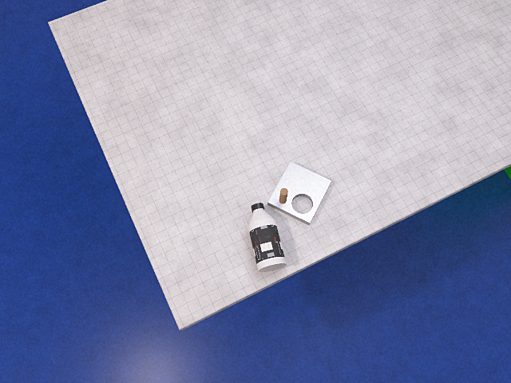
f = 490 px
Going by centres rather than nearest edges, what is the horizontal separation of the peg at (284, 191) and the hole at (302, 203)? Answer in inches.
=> 1.8 in
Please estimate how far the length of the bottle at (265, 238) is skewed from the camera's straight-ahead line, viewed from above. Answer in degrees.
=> 13°
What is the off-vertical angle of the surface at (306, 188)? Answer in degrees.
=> 90°
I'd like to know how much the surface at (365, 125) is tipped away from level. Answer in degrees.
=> 0°
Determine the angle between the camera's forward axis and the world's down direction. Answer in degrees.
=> 21°
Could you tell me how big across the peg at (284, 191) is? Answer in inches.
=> 0.7 in
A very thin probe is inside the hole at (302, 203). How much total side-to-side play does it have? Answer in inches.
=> 2.0 in
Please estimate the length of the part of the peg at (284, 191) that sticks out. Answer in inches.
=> 2.3 in
